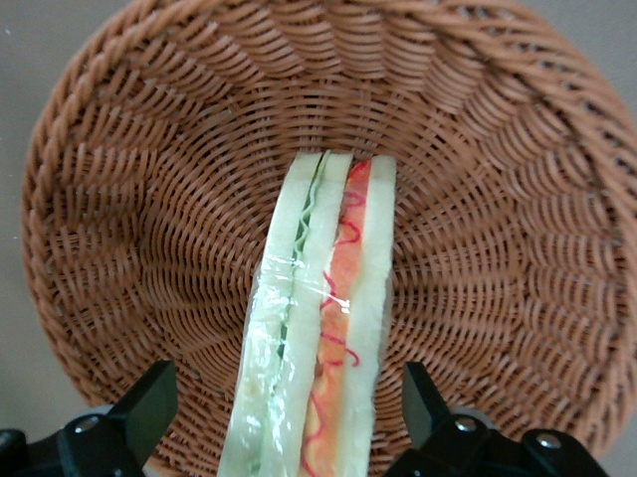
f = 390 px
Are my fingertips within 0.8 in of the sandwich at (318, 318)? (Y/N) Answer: N
